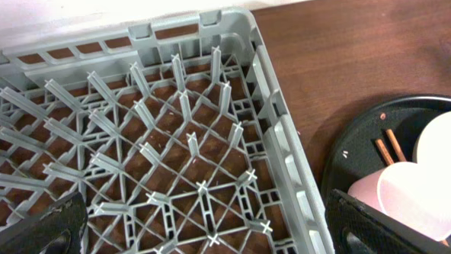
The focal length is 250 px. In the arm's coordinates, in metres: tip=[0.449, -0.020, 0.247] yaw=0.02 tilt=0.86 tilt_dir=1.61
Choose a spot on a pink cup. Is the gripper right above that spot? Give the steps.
Pink cup: pixel (404, 190)
Where the gripper would land: (211, 217)
Gap right in the image ≈ 0.206 m
Gap up in the image ≈ 0.026 m
Image right, in the arm's axes = (cos(yaw), sin(yaw)) = (cos(0.02), sin(0.02)) = (1.000, 0.020)
Image up, in the arm's axes = (-sin(yaw), cos(yaw)) = (-0.020, 1.000)
Move = gap right * image right + gap up * image up = 0.206 * (1.000, 0.020) + 0.026 * (-0.020, 1.000) = (0.205, 0.030) m
Target = tip + move = (0.449, -0.020) + (0.205, 0.030) = (0.654, 0.010) m
Length of the move = sqrt(0.205^2 + 0.030^2) = 0.207 m
Lined up (within 0.02 m)? 0.207 >= 0.02, so no
